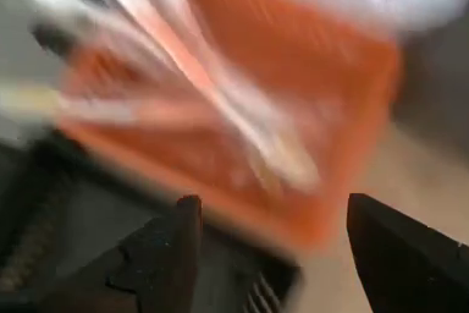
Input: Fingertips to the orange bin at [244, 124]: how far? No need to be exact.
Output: Close to 4 in.
